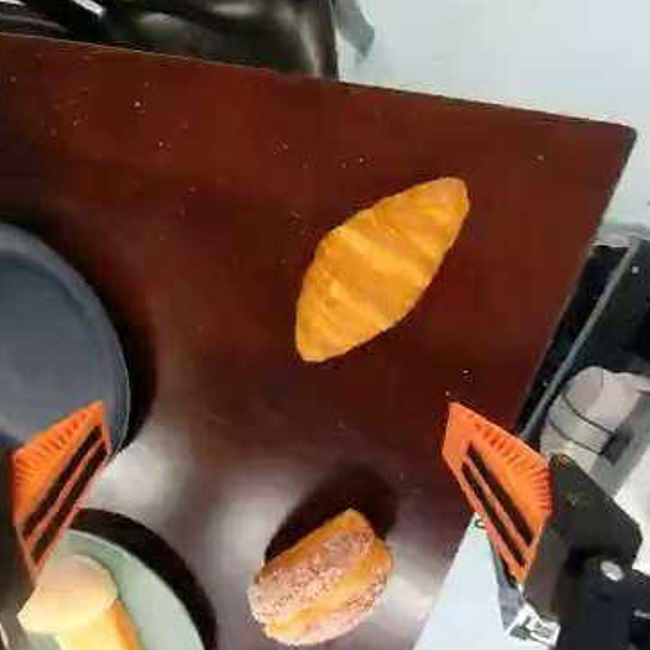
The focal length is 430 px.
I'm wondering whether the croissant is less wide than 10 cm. Yes.
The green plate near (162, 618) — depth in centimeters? 44.2 cm.
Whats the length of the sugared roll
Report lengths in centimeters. 11.9 cm.
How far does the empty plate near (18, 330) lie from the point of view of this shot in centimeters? 39.0 cm.
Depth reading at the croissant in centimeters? 24.2 cm.
